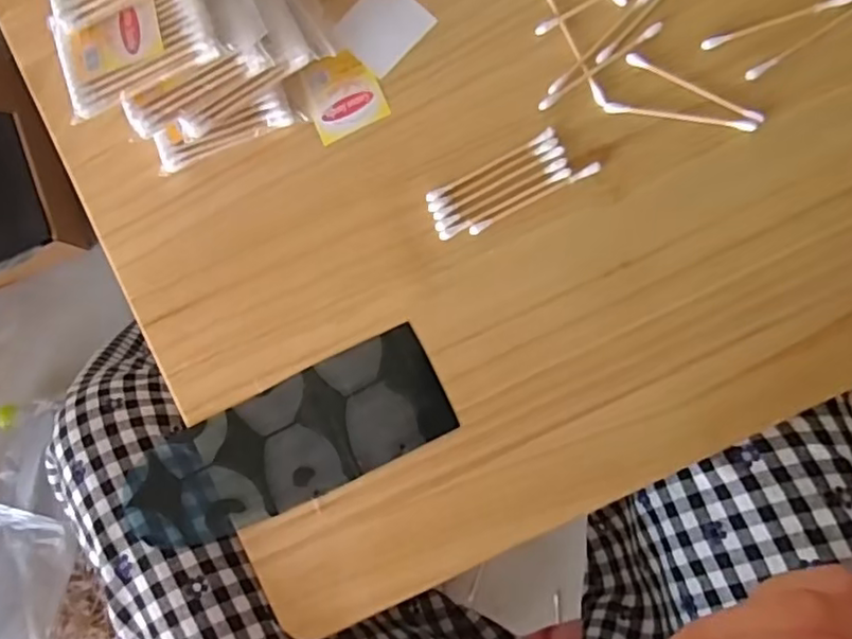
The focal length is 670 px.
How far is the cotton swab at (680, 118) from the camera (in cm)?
33.2
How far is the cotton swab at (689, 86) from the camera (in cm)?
33.0
